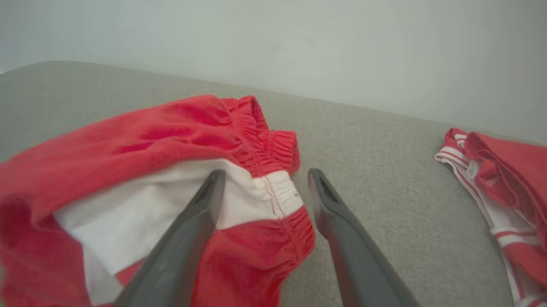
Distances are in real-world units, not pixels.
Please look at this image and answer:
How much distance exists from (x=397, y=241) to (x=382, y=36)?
0.377m

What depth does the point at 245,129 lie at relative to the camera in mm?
149

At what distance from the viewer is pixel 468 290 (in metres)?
0.133

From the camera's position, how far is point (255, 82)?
0.490m

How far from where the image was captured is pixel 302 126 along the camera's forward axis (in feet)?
0.837

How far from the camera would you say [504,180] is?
0.169m

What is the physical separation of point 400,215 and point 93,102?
382 millimetres

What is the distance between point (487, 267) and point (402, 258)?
0.065 meters

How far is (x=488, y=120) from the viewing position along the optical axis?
16.03 inches

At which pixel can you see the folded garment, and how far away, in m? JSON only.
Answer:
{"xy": [500, 187], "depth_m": 0.171}

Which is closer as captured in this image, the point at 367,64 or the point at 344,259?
the point at 344,259

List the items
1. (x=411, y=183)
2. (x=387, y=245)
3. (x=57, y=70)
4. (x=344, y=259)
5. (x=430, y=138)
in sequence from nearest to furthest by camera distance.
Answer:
(x=344, y=259)
(x=387, y=245)
(x=411, y=183)
(x=430, y=138)
(x=57, y=70)

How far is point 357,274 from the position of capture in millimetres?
62

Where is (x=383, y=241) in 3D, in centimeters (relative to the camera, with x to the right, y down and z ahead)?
(8.1, 5.5, 15.4)

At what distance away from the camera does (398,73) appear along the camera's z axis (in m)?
0.401

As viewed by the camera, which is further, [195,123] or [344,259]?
[195,123]

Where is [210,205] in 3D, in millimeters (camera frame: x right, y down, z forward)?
(-27, 15, 86)

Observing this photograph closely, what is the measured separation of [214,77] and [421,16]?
0.429 metres
